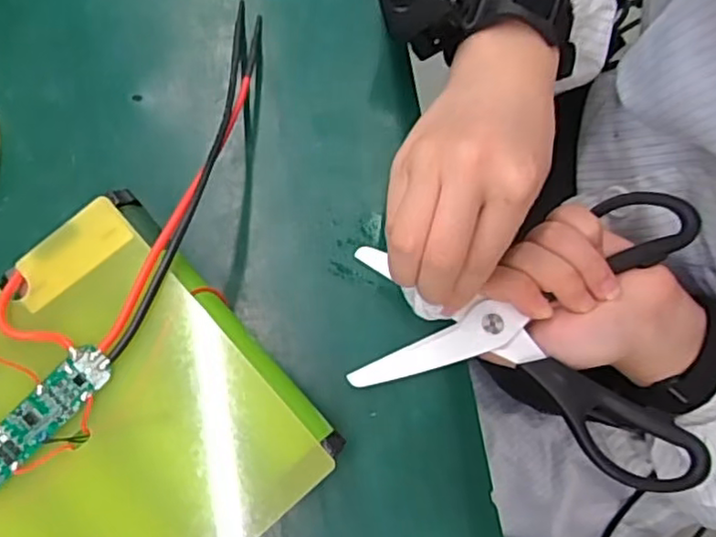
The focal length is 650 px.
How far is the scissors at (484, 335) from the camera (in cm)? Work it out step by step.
Edge pixels: (356, 249), (679, 249)
Actual size across the view ≈ 15.9 cm
Size in the image = 679 - 356 = 323 px
Depth = focal length · actual size / size in the image = 650 · 15.9 / 323 = 32.0 cm
